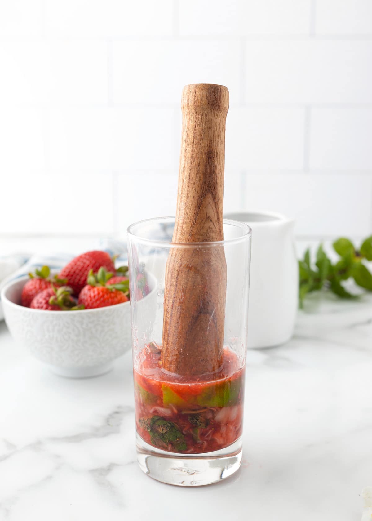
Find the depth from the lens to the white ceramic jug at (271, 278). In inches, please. I'd say 25 in.
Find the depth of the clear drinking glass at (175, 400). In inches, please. I'd say 18 in.
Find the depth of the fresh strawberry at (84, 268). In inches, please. I'd say 24 in.
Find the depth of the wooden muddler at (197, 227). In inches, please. I'd say 17 in.
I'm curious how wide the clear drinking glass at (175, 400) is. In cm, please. That'd be about 7 cm.
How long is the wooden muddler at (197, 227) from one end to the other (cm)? Roughly 17 cm at its longest.
